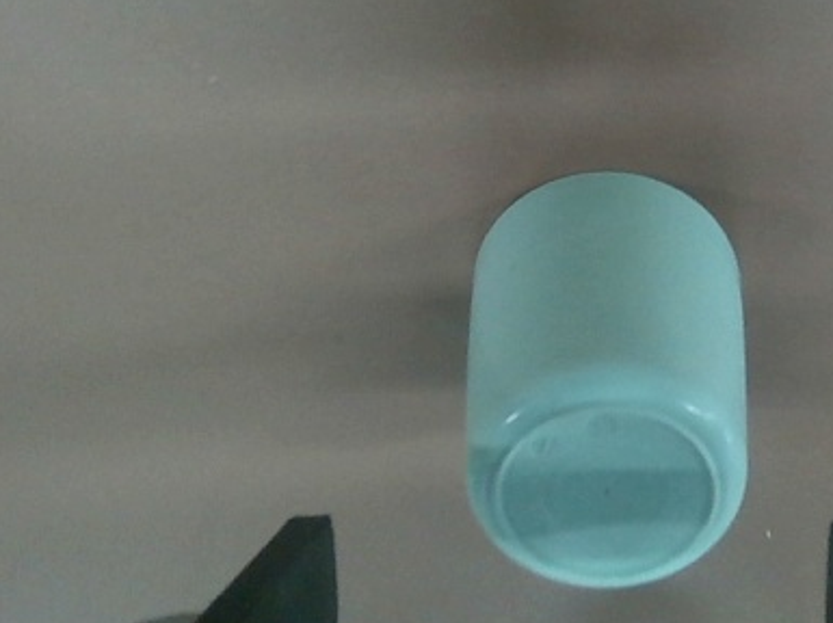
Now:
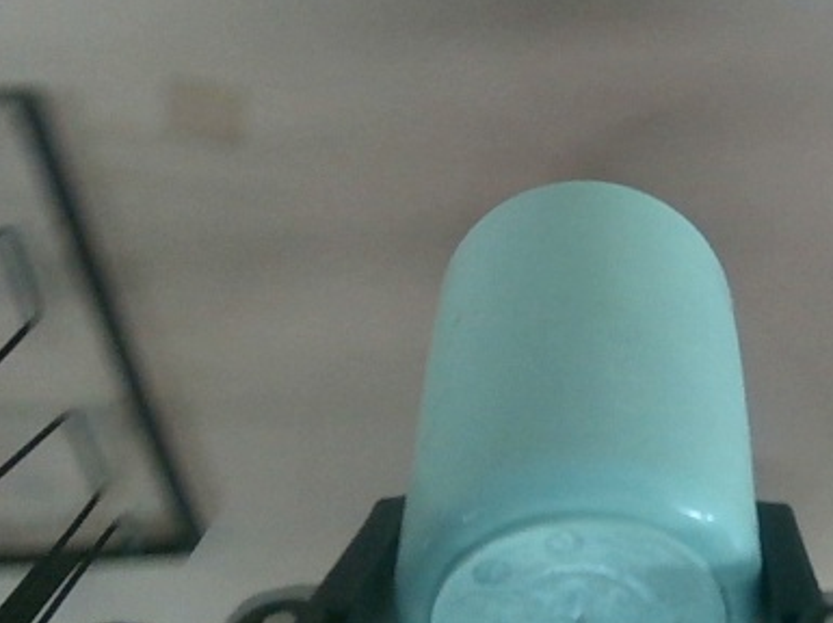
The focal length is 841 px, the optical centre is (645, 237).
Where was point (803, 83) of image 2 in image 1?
[655, 61]
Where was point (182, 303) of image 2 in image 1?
out of view
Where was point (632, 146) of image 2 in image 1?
[408, 161]
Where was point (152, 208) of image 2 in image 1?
out of view
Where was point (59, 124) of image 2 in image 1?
out of view
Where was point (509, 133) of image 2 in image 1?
[222, 147]
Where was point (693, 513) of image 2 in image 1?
moved
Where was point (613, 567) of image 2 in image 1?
moved
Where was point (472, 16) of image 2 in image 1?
out of view
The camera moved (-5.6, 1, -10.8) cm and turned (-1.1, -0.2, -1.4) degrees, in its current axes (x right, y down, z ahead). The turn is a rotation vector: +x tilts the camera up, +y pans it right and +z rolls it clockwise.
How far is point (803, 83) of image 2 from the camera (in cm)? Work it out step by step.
In image 1: (655, 61)
Lens distortion: small
Without the rotation = (655, 61) rotated by (1.1, 0.2, 1.4) degrees = (662, 44)
Parallax in x = 662 - 803 = -141 px
Pixels from centre = 662 - 645 = 17 px
Depth = (focal length × move right - pixels from centre × move ahead) / parallax = (841 × (-5.6) - 17 × (-10.8)) / (-141) = (-4709.6 - (-183.6)) / (-141) = -4526 / (-141) = 32.1 cm
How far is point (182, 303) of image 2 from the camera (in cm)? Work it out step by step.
In image 1: out of view, so can't triangulate
Depth by eye ≈ 35.1 cm
